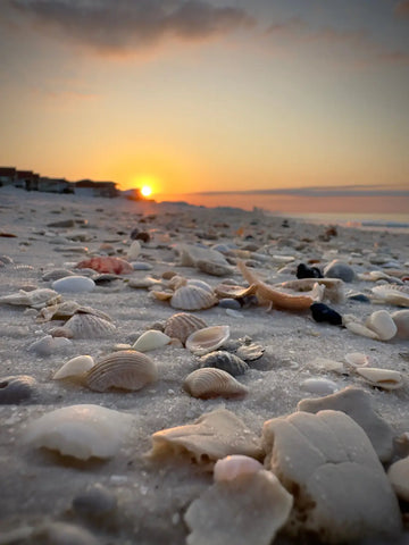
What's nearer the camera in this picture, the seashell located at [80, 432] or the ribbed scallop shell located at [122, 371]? the seashell
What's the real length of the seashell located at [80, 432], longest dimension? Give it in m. 0.030 m
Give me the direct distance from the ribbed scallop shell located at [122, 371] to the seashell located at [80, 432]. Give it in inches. 1.8 in
